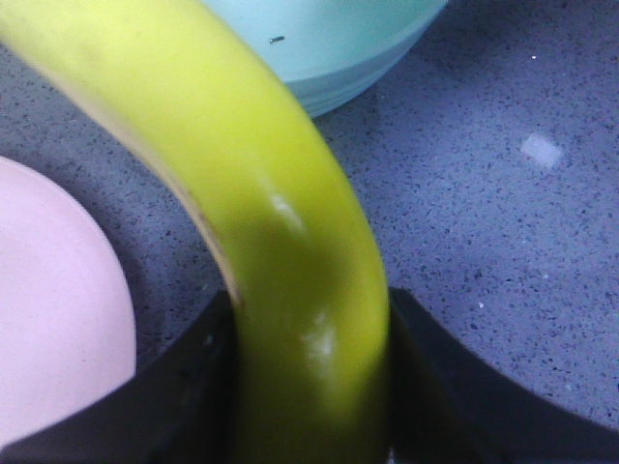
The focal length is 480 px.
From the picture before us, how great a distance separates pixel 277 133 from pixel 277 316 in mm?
36

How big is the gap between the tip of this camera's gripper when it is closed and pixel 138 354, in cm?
12.7

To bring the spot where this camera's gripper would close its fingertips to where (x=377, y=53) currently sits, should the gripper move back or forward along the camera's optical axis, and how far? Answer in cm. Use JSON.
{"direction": "forward", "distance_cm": 5.3}

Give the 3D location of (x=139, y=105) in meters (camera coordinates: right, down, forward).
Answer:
(-0.034, -0.021, 0.096)

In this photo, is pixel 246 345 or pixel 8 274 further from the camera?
pixel 8 274

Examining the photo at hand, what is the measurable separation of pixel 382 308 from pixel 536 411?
0.121ft

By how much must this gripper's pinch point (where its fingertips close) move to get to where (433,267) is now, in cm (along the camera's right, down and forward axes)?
(6.3, -0.5, 12.5)

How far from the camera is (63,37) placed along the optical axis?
9.9cm

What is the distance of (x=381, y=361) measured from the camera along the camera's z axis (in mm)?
80

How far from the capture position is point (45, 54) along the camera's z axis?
10.2cm

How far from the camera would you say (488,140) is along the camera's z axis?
26.9 cm

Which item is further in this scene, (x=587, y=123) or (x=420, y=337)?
(x=587, y=123)

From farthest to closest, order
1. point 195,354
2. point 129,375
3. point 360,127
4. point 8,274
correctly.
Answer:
1. point 360,127
2. point 8,274
3. point 129,375
4. point 195,354

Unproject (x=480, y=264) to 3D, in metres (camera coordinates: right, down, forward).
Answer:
(0.087, 0.026, 0.244)

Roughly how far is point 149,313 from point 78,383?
0.127ft

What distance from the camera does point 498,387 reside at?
0.246 ft

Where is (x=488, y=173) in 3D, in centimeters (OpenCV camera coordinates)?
(9.8, -2.1, 26.2)

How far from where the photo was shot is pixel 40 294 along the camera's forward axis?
21.3 cm

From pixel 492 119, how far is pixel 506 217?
0.060 metres

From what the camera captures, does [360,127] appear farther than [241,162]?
Yes

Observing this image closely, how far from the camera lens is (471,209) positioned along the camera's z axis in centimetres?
25.4

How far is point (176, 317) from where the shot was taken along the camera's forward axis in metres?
0.221

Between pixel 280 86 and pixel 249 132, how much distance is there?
0.016 meters

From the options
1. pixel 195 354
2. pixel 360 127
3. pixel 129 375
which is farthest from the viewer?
pixel 360 127

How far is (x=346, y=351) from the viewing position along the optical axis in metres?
0.083

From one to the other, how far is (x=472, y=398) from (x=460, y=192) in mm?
198

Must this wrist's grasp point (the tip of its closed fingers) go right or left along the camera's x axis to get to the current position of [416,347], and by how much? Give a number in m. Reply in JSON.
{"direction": "right", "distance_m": 0.020}
